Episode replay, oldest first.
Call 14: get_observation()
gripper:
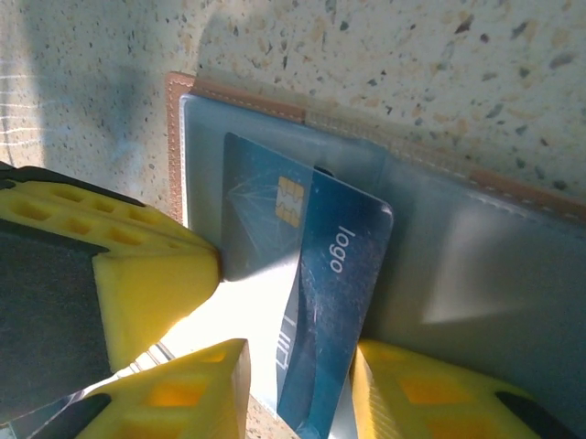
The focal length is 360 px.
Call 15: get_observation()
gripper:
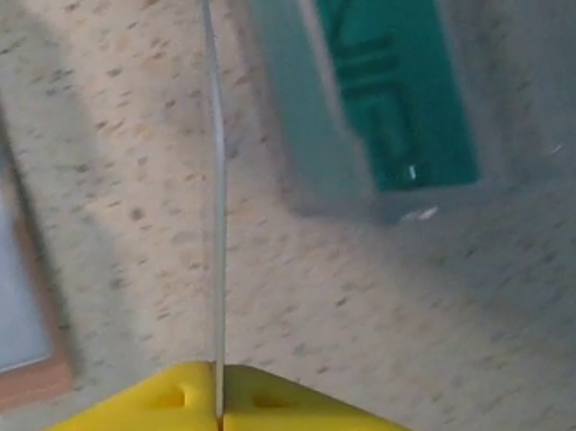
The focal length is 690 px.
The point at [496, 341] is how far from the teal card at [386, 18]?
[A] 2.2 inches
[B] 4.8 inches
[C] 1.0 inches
[B]

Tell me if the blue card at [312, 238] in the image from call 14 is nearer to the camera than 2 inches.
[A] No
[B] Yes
[A]

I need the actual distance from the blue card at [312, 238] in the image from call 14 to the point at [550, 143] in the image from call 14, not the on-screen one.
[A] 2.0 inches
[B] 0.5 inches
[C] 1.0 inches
[A]

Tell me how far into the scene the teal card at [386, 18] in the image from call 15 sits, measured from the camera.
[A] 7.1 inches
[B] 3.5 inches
[A]

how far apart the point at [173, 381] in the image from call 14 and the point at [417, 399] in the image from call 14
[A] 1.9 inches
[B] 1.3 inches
[A]

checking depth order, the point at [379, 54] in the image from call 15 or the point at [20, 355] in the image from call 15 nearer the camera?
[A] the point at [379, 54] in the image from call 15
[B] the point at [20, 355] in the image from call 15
[A]

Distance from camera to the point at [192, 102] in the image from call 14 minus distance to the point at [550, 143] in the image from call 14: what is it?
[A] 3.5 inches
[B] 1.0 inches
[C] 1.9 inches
[C]

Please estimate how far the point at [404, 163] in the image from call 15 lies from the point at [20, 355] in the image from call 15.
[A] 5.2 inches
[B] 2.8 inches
[A]

